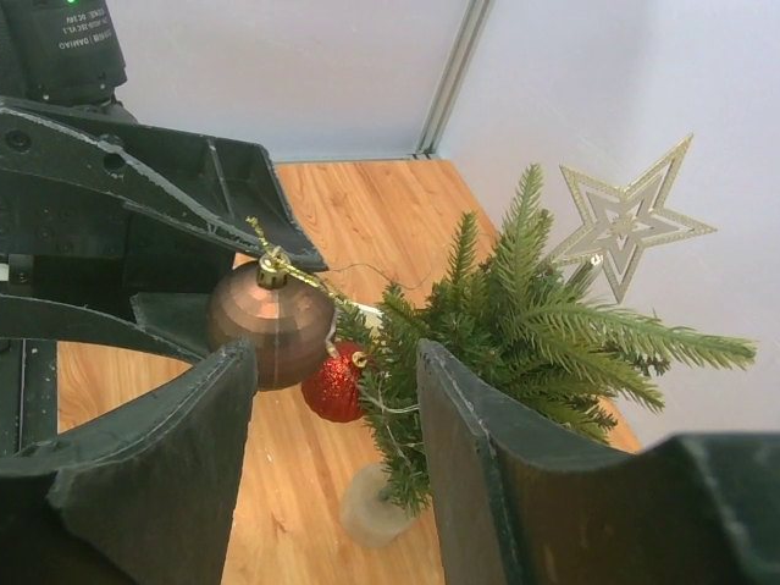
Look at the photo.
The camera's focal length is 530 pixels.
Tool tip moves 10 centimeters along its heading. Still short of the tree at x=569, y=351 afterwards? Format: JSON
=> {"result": false}
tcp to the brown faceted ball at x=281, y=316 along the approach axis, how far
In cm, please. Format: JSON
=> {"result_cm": 2.0}
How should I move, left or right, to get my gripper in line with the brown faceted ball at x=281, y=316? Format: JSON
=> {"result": "left"}
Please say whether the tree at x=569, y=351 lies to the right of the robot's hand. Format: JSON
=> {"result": true}
